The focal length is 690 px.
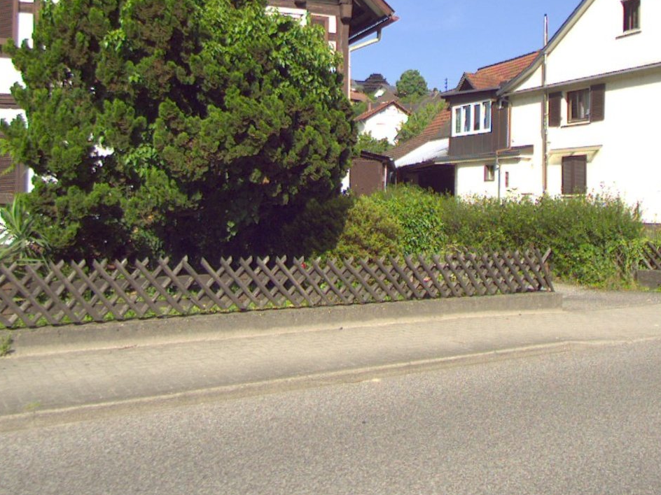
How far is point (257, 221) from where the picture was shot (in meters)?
9.25

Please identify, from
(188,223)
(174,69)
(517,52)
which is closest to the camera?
(174,69)

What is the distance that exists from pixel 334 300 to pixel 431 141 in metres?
29.5

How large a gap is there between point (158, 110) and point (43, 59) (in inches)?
71.2

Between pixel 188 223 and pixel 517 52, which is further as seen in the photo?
pixel 517 52

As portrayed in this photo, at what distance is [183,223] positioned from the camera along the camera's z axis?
9052 mm

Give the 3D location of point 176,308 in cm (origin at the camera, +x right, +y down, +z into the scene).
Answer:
(-156, 59, 698)

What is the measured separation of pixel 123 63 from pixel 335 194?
11.6ft

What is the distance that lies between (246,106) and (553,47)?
20908 mm

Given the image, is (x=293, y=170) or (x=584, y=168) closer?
(x=293, y=170)

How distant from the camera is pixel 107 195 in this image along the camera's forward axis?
24.5ft

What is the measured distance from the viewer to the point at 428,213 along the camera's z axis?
11.5 metres

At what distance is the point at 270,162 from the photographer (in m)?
7.33

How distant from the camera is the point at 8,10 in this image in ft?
34.8

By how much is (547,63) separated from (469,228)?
439 inches

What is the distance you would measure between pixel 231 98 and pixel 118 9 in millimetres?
1519

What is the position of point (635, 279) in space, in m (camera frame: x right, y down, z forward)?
(5.40, 0.53, 12.57)

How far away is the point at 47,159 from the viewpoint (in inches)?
282

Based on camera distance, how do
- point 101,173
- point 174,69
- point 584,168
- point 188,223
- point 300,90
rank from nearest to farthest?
point 174,69, point 300,90, point 101,173, point 188,223, point 584,168

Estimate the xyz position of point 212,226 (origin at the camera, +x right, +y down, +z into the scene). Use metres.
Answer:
(-1.41, -0.24, 8.16)

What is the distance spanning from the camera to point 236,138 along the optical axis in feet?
22.3

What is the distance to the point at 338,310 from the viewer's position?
24.3 feet
